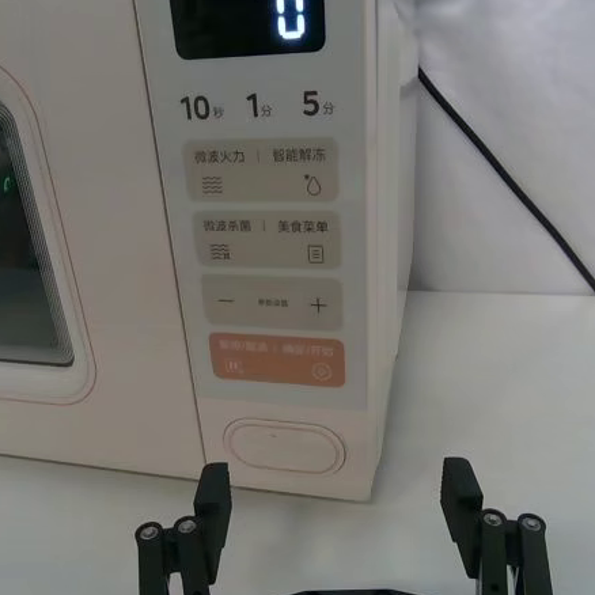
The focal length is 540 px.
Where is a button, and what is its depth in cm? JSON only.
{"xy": [261, 444], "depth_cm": 24.9}
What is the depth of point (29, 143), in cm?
21.4
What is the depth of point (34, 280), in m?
0.246
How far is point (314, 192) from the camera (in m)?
0.195
